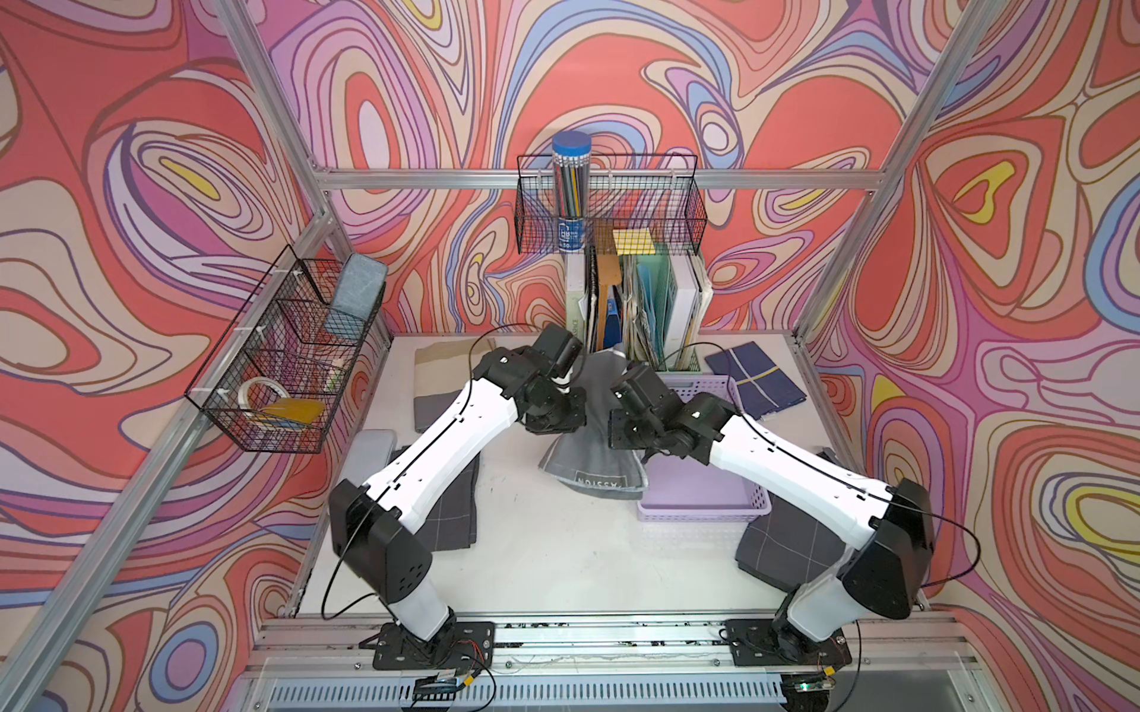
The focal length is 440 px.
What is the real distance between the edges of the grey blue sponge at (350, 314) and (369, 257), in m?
0.115
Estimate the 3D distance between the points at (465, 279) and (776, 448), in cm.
88.1
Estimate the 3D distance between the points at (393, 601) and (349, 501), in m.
0.118
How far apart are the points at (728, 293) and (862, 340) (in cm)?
33.1
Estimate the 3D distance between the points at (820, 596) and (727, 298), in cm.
79.7
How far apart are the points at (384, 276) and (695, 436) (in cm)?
64.9
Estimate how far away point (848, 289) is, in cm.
106.5
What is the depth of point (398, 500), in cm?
44.1
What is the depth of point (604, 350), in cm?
84.0
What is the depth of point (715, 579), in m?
0.822
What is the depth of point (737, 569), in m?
0.830
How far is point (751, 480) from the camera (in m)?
0.526
